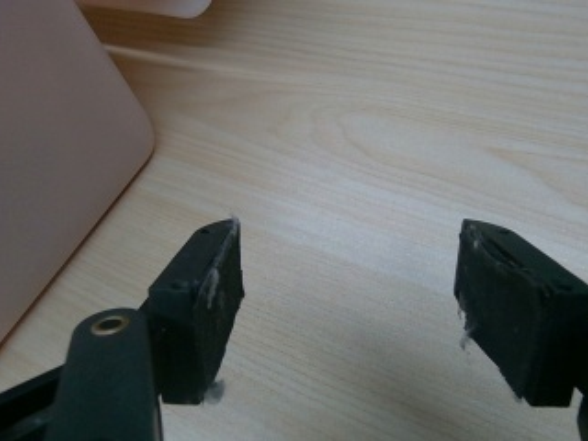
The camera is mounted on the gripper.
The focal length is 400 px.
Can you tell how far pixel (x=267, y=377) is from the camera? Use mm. Somewhere near 136 millimetres.
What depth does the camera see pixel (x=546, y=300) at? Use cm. The camera is 6 centimetres from pixel (x=546, y=300).
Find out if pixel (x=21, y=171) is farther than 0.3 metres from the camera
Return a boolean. False
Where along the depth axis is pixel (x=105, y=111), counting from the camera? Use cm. 17 centimetres from the camera.
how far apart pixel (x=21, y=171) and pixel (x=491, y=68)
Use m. I'd say 0.21 metres.
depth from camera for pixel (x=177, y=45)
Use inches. Depth: 10 inches.
